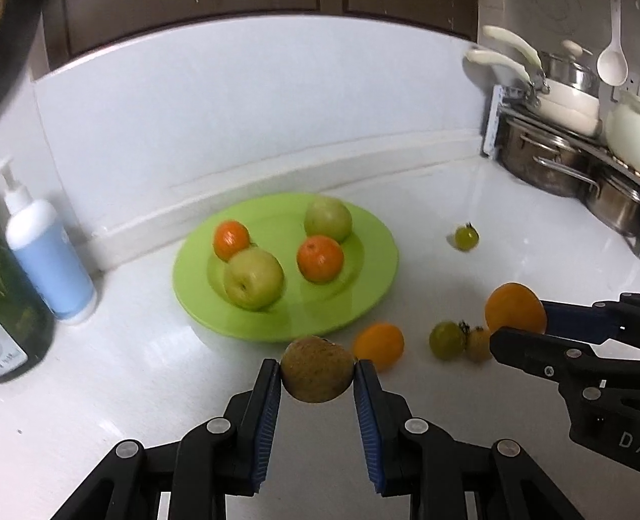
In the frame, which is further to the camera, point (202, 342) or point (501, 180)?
point (501, 180)

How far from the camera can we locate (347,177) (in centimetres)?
43.9

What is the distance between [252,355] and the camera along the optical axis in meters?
0.225

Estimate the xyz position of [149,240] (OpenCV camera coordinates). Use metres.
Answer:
(-0.203, -0.027, 0.330)

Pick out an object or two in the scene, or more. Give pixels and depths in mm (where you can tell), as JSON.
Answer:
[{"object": "small brown fruit", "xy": [318, 369], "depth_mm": 106}, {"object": "small brownish fruit", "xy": [477, 345], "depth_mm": 203}, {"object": "green tomato", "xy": [446, 341], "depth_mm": 207}, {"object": "white counter", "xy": [118, 391], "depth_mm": 194}, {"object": "soap pump bottle", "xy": [50, 261]}, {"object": "green plate", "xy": [369, 270], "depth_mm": 276}]

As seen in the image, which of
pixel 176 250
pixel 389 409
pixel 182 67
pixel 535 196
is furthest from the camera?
pixel 535 196

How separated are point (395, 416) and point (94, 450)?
0.224 meters

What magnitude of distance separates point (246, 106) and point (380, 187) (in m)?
0.219

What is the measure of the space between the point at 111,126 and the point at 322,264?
26.4 cm

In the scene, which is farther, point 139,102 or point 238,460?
point 139,102

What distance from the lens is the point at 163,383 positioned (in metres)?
0.203

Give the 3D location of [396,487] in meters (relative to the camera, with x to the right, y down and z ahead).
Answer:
(0.019, 0.055, 0.059)

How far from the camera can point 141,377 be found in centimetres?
20.6

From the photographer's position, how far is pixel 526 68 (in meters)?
0.414

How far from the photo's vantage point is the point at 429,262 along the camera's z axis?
1.009 feet

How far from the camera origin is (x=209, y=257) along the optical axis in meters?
0.298

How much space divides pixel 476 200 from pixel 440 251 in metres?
0.164

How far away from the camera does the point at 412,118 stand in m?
0.456
